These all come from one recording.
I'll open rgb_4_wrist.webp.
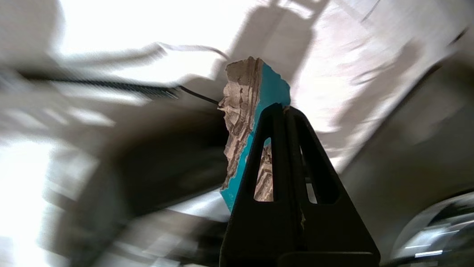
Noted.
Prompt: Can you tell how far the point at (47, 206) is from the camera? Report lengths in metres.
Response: 0.670

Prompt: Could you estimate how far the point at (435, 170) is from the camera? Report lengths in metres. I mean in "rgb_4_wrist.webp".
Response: 0.756

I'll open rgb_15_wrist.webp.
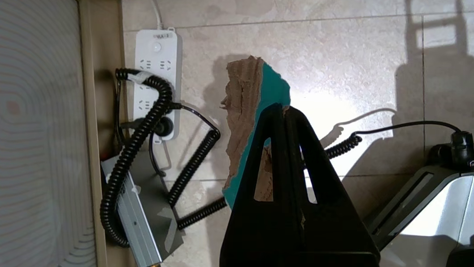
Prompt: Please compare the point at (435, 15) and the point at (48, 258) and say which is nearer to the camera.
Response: point at (48, 258)

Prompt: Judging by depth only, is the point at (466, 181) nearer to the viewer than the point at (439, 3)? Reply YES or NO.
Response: YES.

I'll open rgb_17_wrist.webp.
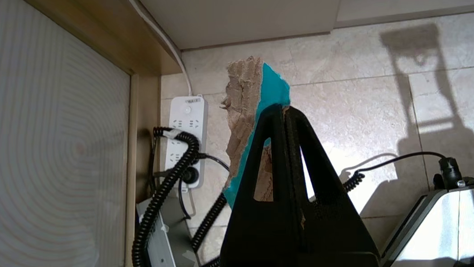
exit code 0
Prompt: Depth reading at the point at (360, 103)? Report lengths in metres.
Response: 0.698

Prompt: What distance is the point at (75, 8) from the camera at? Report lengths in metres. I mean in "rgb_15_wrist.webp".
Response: 0.535

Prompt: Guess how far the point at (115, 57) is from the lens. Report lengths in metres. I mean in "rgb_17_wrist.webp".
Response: 0.628

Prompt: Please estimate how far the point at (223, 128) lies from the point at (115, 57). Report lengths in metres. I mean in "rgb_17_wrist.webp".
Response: 0.295

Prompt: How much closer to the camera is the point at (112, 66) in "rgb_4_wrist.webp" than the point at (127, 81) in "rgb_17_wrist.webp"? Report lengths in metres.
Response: 0.178

